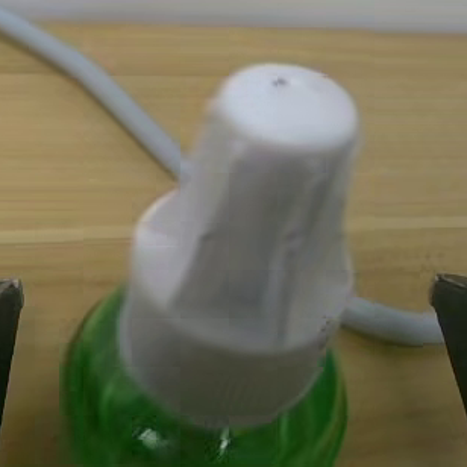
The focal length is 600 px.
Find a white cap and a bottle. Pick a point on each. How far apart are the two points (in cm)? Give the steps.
White cap: pixel (238, 291), depth ~ 6.1 cm
Bottle: pixel (205, 393), depth ~ 7.1 cm
Offset in the image plane ~ 1.3 cm
Depth offset = 7.1 - 6.1 = 1.0 cm
Distance = sqrt(offset in the image plane**2 + depth offset**2) = sqrt(1.3**2 + 1.0**2) = 1.6 cm
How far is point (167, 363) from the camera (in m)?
0.07
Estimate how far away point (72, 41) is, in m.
0.18
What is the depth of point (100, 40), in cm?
18.6
